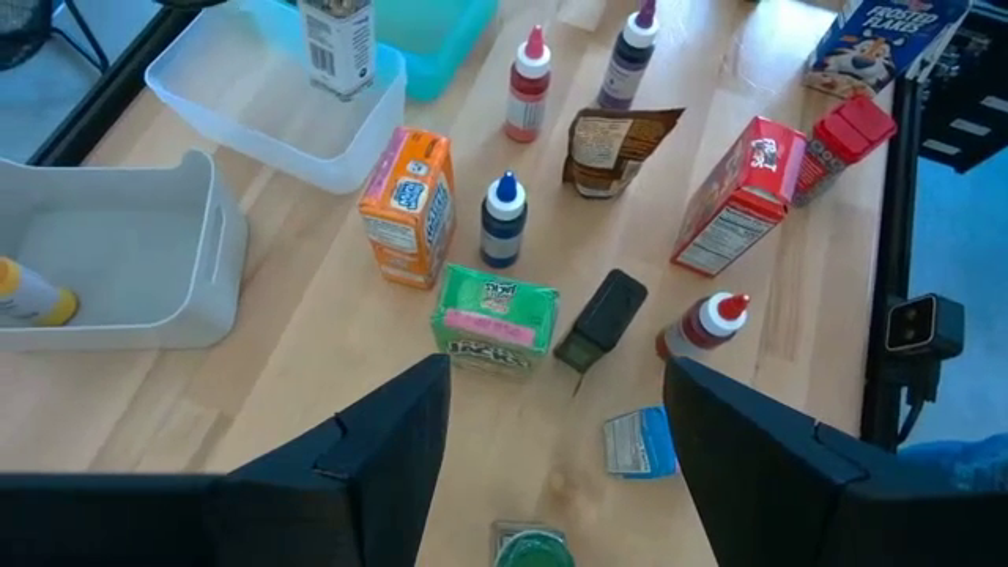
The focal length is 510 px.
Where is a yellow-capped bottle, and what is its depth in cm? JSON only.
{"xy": [43, 304], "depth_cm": 37.0}
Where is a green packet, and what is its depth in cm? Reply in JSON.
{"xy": [495, 314], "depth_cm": 29.9}
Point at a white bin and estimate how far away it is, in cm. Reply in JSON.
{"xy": [131, 235], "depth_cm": 42.7}
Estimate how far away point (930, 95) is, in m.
0.656
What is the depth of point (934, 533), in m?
0.045
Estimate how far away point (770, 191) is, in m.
0.342
